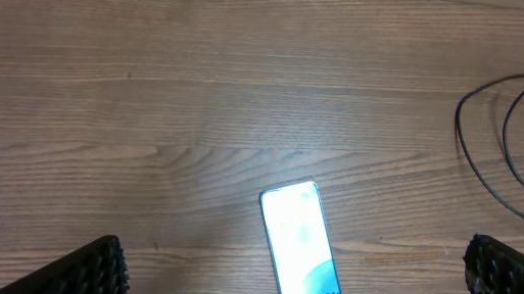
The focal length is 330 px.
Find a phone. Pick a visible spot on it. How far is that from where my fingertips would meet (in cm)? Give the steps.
Where the fingertips would meet: at (281, 254), depth ≈ 9.5 cm
Phone: at (291, 206), depth ≈ 42.5 cm
Forward = object depth - fingertip depth = 42.5 - 9.5 = 33.0 cm
Right of the fingertips ≈ 1.0 cm
Down from the fingertips ≈ 5.5 cm
Straight-line distance = √(forward² + right² + down²) = √(33.0² + 1.0² + 5.5²) = 33.5 cm
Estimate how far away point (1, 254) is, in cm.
36.6
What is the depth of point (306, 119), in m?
0.461
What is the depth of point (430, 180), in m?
0.478
